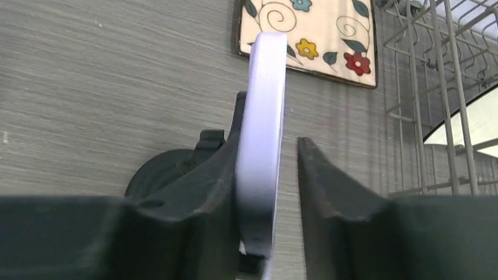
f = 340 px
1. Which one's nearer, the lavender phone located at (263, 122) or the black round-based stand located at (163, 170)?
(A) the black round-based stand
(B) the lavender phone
(B) the lavender phone
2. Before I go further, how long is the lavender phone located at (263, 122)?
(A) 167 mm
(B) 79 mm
(B) 79 mm
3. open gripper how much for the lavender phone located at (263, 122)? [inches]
0.5 in
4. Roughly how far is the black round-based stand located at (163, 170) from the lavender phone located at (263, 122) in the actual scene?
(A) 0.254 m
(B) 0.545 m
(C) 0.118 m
(A) 0.254 m
